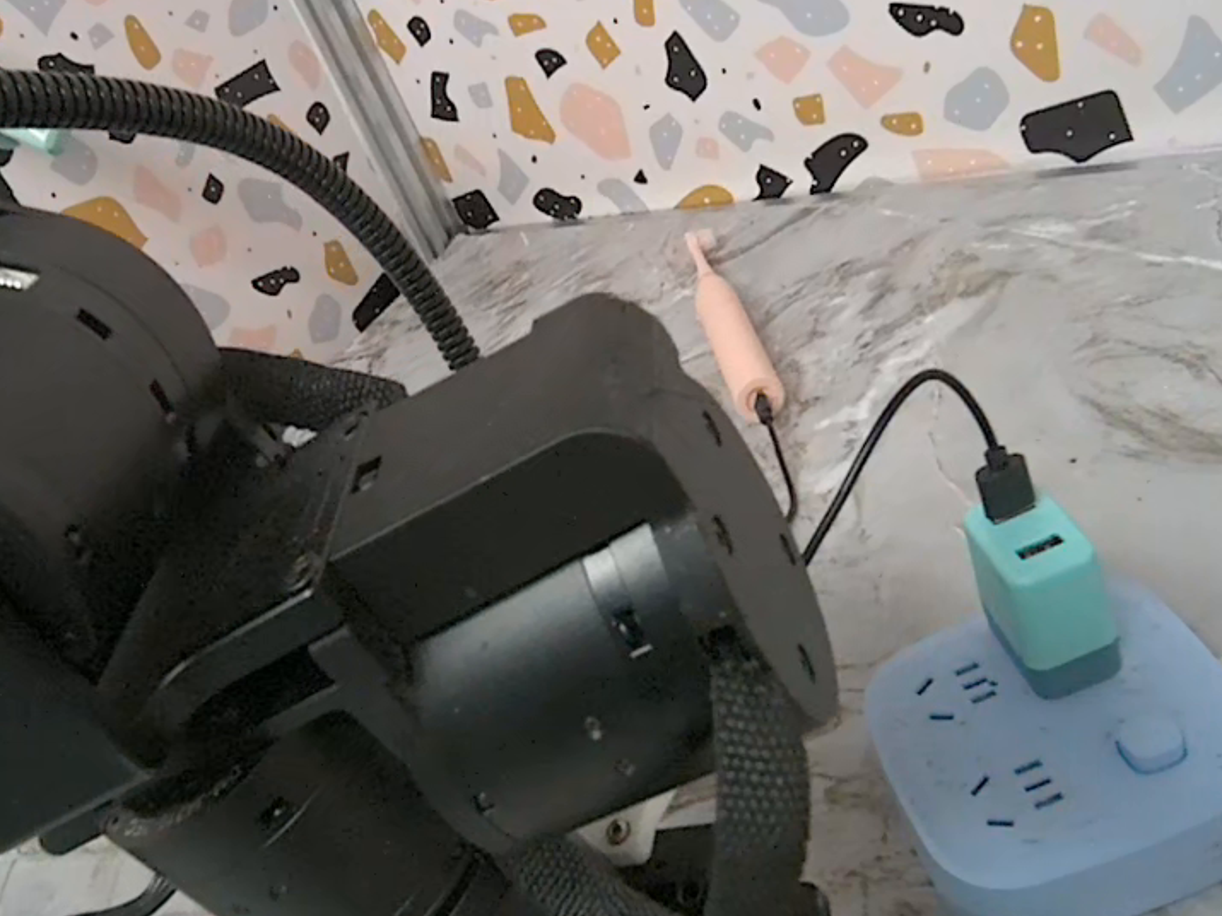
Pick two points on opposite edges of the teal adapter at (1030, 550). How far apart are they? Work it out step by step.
Physical span ≈ 7.1 cm
Edges: (998, 444), (1074, 693)
Span in pixels = √((1074 − 998)² + (693 − 444)²) = 260 px
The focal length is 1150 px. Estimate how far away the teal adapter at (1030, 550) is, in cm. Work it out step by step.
Depth = focal length × physical span / span in pixels = 1150 × 7.1 / 260 = 31.4 cm
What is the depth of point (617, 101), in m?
0.820
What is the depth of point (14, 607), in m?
0.148
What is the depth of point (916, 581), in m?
0.448
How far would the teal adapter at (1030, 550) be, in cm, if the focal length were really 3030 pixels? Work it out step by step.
Depth = focal length × physical span / span in pixels = 3030 × 7.1 / 260 = 82.7 cm
